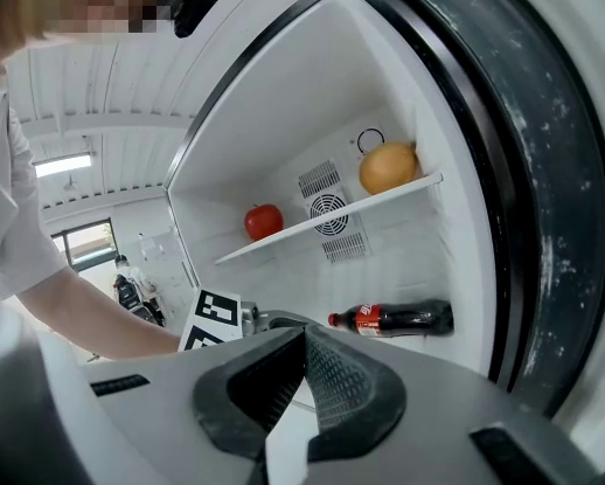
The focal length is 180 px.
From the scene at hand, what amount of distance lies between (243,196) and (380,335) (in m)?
0.396

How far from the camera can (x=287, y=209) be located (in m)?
0.388

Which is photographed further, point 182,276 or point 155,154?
point 182,276

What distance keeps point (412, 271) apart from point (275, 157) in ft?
1.086

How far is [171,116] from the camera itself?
151.1 centimetres

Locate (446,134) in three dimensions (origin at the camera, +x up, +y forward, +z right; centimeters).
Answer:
(5.4, 6.6, 7.3)

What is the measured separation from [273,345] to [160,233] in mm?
3461

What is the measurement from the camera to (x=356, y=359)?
0.208ft

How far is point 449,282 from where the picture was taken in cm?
19.8

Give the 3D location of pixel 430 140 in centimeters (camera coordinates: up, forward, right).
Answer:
(6.8, 9.2, 8.5)

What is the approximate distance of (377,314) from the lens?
28.2 centimetres

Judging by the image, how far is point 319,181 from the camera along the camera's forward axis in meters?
0.332

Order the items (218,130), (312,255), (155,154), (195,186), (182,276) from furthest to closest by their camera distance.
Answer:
(182,276)
(155,154)
(312,255)
(195,186)
(218,130)

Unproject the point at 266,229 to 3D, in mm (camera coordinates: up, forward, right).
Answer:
(24, 334, -68)

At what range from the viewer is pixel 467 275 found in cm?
9.7

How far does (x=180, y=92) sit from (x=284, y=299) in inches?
90.14

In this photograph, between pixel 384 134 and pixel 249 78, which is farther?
pixel 384 134

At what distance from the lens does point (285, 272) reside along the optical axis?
0.439m

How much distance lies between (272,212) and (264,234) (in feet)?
0.150

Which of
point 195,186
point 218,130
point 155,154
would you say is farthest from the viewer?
point 155,154

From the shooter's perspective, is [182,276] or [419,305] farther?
[182,276]

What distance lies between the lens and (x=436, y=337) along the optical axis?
229 millimetres

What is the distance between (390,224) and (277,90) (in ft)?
0.847
